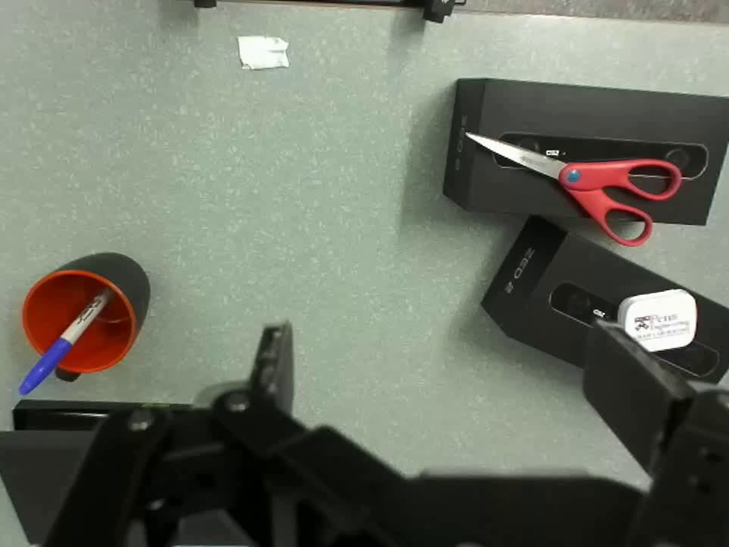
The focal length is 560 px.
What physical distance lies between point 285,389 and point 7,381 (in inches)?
20.80

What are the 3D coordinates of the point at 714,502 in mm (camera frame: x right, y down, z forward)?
(50, 33, 84)

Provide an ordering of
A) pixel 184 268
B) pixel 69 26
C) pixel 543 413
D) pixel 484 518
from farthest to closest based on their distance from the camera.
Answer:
pixel 543 413 > pixel 184 268 > pixel 69 26 > pixel 484 518

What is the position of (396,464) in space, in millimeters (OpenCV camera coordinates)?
(33, 207, 606)

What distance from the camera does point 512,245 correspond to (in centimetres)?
54.0

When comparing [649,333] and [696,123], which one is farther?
[649,333]

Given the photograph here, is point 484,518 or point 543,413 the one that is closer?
point 484,518

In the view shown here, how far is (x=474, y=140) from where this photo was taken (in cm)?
43.9

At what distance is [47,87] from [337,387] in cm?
38.3

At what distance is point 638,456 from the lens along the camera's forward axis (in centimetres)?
13.9

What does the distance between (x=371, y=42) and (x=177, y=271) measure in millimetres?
270

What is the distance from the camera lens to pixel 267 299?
535 millimetres

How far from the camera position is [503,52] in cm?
48.6

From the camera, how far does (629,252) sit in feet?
1.821

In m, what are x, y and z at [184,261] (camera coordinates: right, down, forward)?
(-0.170, -0.011, 0.516)

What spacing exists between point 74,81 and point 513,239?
1.363 ft

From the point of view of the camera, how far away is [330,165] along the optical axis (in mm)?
501

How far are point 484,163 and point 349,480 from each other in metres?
0.388

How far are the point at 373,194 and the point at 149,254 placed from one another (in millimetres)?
217

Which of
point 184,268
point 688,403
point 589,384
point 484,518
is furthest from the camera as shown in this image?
point 184,268

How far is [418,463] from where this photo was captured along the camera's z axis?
0.609 m

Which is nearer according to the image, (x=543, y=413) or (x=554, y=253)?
(x=554, y=253)

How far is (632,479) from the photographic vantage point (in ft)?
2.105
